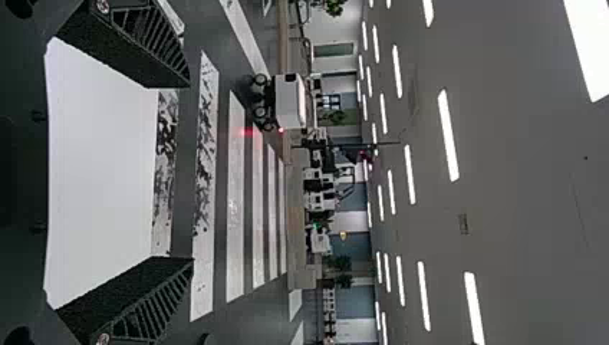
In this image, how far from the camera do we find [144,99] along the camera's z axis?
640 millimetres

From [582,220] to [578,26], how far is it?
1241 millimetres

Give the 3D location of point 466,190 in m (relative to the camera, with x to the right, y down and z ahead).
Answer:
(1.931, 0.238, 3.830)

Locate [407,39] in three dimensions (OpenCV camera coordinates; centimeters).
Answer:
(195.5, -263.4, 621.2)

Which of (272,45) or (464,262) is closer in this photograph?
(464,262)

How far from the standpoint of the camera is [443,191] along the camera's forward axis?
466.2cm

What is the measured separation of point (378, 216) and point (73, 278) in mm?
11529

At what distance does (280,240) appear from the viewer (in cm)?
589.6

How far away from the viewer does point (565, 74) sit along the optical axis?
209.9 cm

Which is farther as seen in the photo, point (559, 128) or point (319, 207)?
point (319, 207)

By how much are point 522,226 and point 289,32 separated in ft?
21.37

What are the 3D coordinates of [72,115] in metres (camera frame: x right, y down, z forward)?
(-0.352, -0.082, 0.460)

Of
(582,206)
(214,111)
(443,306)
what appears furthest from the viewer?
(443,306)

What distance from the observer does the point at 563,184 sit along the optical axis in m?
2.17

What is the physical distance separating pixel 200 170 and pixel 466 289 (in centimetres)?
351.9

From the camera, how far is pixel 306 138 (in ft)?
26.29

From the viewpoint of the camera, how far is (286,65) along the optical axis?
6759 millimetres

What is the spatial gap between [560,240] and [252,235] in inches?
123.15

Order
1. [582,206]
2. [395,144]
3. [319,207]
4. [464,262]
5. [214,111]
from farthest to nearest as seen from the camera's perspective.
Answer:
1. [319,207]
2. [395,144]
3. [464,262]
4. [214,111]
5. [582,206]

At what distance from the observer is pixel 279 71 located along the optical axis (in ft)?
21.98

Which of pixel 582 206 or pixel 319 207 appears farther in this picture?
pixel 319 207

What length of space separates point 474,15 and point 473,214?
2.23m

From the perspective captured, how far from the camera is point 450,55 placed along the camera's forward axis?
4.10m
